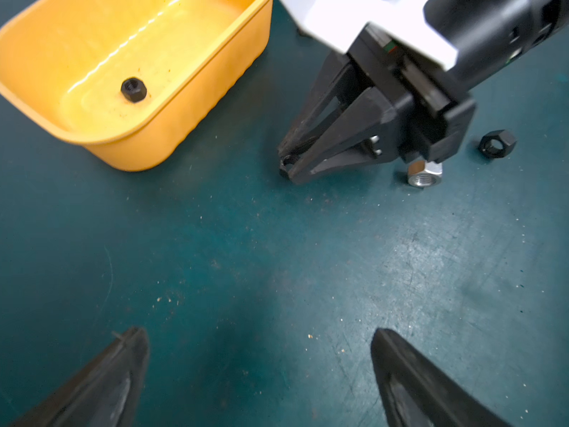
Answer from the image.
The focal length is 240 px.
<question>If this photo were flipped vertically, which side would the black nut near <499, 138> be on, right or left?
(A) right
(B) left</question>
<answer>A</answer>
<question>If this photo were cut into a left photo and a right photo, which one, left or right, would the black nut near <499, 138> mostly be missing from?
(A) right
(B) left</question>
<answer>B</answer>
